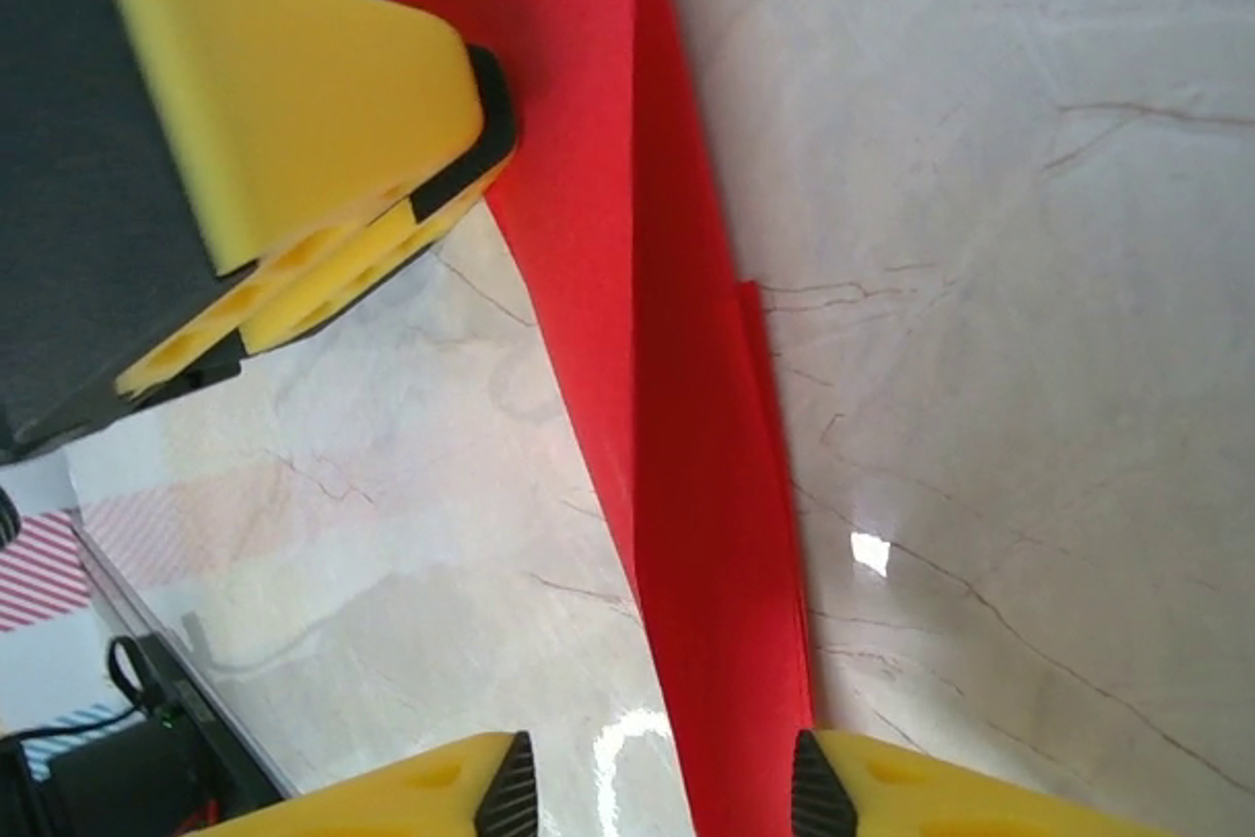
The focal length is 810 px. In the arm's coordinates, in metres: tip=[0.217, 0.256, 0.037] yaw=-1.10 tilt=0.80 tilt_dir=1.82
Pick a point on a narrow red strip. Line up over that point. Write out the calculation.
Narrow red strip: at (701, 485)
Where the gripper would land: (800, 682)
Gap right in the picture ≈ -0.014 m
Gap up in the picture ≈ 0.025 m
Picture right, in the arm's axes = (cos(yaw), sin(yaw)) = (cos(-1.10), sin(-1.10)) = (0.454, -0.891)
Picture up, in the arm's axes = (-sin(yaw), cos(yaw)) = (0.891, 0.454)
Move = gap right × picture right + gap up × picture up = -0.014 × (0.454, -0.891) + 0.025 × (0.891, 0.454) = (0.016, 0.024) m
New position = tip + move = (0.217, 0.256) + (0.016, 0.024) = (0.233, 0.280) m
Distance to move = √(0.016² + 0.024²) = 0.029 m
Lined up before the move (within 0.02 m)? 0.029 ≥ 0.02, so no
